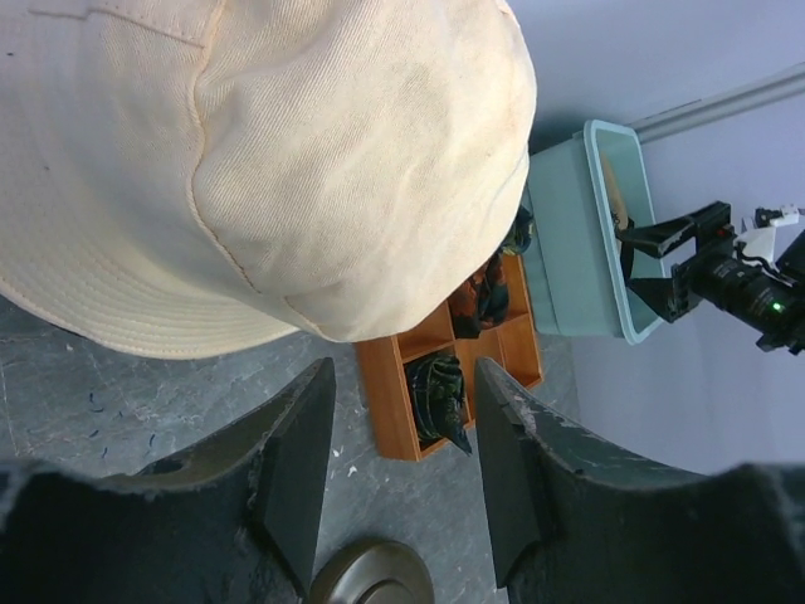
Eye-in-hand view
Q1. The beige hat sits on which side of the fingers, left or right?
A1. Left

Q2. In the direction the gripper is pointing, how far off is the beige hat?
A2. 3.0cm

